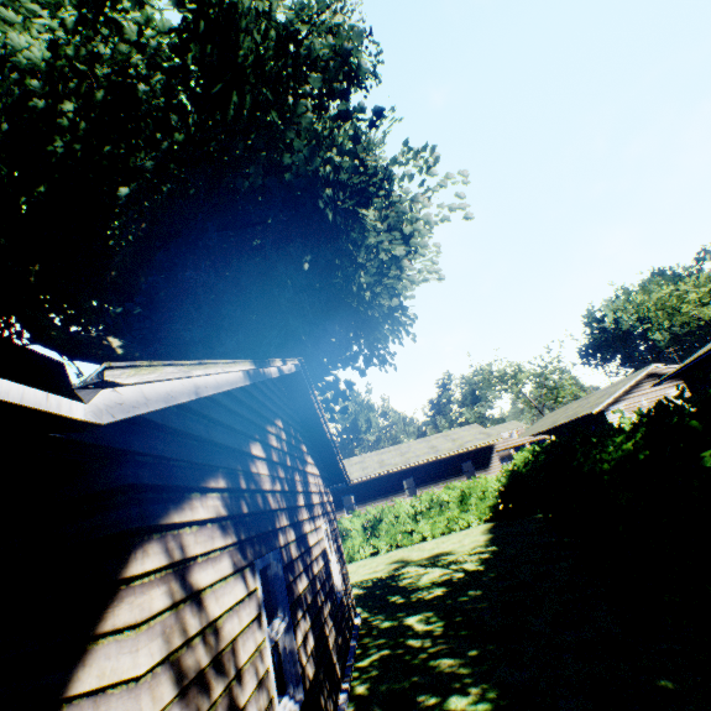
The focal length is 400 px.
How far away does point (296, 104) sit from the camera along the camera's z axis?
8.04 m

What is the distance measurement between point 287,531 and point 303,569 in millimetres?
857

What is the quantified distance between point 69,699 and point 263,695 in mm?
2019

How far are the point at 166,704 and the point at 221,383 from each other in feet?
6.10

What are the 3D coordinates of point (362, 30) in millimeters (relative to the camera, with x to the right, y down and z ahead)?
(199, -8270, 9959)

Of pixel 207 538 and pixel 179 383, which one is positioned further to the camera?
pixel 207 538

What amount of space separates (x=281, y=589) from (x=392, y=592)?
931 cm

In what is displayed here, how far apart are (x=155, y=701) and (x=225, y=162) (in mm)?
10470

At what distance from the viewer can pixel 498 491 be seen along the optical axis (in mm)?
21800

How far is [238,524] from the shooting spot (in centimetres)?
399

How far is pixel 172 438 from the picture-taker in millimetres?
3120

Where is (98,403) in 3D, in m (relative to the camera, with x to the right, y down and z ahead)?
(-0.95, 0.18, 1.51)

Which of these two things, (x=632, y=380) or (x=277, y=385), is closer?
(x=277, y=385)

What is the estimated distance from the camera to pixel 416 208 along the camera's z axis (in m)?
17.0

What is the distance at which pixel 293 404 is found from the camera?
29.9 feet

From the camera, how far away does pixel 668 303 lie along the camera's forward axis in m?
69.9

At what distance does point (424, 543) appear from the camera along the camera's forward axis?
2067 cm

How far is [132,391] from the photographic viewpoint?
68.9 inches

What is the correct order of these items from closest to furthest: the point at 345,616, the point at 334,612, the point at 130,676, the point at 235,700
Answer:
1. the point at 130,676
2. the point at 235,700
3. the point at 334,612
4. the point at 345,616

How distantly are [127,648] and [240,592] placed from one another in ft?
5.18

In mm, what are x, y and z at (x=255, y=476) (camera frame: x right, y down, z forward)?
(-1230, 1494, 4962)

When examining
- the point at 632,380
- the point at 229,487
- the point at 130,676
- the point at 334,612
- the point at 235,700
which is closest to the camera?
the point at 130,676

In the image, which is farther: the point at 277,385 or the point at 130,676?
the point at 277,385
